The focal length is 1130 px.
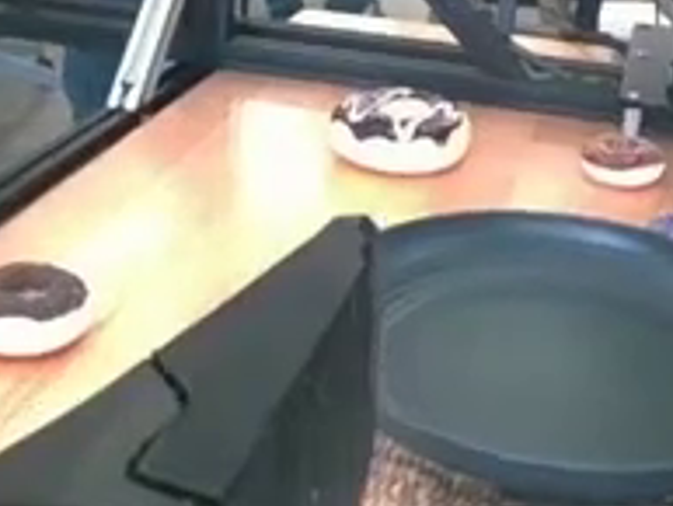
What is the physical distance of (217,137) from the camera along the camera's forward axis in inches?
27.30

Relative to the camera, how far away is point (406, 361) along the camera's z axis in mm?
439

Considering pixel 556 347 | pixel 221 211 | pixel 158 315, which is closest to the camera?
pixel 556 347

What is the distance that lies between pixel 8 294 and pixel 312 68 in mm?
377

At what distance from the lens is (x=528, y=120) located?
0.75m

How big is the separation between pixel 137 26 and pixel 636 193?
1.113 feet

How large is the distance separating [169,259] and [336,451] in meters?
0.46

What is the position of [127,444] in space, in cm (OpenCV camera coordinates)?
(-1.2, 1.1, 7.0)

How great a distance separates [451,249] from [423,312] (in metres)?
0.04

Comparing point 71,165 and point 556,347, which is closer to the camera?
point 556,347

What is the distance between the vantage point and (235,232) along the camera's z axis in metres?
0.58

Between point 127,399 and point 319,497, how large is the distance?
0.84 inches

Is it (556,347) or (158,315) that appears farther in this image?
(158,315)

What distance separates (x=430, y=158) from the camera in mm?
651

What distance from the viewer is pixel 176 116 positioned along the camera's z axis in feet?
2.37

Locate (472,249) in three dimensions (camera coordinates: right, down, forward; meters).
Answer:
(0.060, -0.002, 0.500)

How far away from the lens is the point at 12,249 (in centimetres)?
55.4

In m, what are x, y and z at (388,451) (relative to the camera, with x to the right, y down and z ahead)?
(0.019, 0.068, 0.410)

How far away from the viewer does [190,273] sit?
53.7cm

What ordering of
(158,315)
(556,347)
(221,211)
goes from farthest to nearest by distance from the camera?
(221,211) > (158,315) > (556,347)

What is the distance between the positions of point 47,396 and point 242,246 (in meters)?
0.15

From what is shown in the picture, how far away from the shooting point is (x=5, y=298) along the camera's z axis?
1.538 feet

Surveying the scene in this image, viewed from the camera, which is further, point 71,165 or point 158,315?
point 71,165
